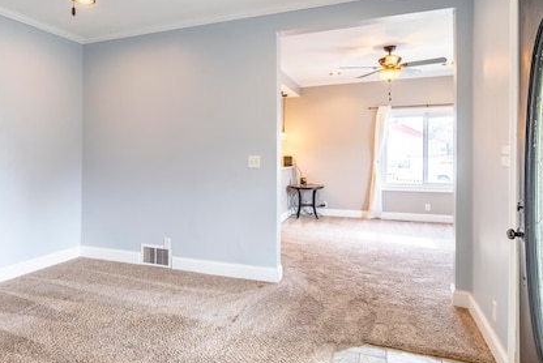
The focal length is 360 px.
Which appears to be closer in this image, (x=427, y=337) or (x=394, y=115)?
(x=427, y=337)

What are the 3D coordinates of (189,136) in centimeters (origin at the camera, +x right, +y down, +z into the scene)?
(-87, -48, 364)

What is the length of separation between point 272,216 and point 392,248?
2215 mm

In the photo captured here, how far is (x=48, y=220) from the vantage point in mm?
3633

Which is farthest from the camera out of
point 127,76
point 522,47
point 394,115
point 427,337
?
point 394,115

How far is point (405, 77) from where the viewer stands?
266 inches

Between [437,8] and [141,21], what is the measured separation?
2.72 metres

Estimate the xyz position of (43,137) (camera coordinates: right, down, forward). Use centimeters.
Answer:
(-242, -46, 348)

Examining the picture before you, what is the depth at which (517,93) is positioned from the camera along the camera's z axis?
1.93 metres

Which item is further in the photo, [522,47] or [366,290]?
[366,290]

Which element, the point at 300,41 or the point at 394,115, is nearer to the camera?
the point at 300,41

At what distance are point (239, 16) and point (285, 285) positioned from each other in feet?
8.55

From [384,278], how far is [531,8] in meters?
2.71

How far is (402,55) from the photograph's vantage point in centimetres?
529

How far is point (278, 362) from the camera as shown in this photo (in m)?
2.25

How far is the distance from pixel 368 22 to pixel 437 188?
4.57m

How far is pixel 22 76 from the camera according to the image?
319cm

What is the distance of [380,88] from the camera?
6.93 m

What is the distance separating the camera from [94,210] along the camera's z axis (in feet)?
13.1

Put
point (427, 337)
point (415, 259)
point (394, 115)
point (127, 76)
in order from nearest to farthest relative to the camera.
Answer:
point (427, 337) → point (127, 76) → point (415, 259) → point (394, 115)

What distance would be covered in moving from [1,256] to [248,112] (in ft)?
8.93

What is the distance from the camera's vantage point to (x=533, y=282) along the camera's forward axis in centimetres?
184

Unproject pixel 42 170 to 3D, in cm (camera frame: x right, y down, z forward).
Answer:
(-243, -11, 350)
